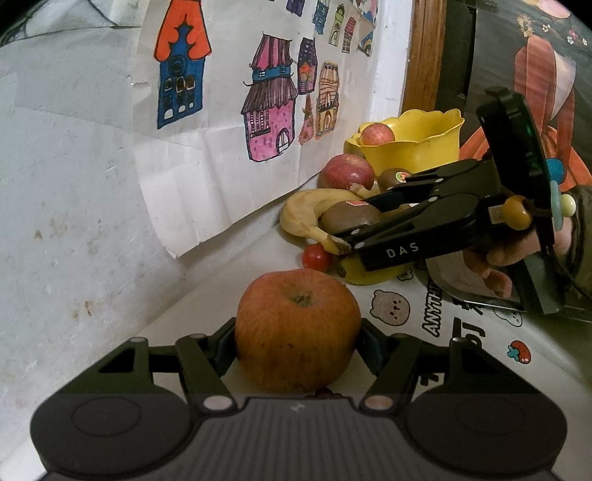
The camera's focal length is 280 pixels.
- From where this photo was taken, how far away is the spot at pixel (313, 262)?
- Somewhere near 22.0 centimetres.
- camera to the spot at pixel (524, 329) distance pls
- Looks like 18.6 centimetres.
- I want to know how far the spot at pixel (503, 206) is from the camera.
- Roughly 11.3 centimetres from the viewpoint.
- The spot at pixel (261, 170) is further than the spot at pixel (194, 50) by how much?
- 10.4 centimetres more distance.
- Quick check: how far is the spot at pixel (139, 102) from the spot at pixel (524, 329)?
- 33.8 centimetres
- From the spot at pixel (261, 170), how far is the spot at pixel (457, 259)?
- Best guess: 22.9 centimetres.
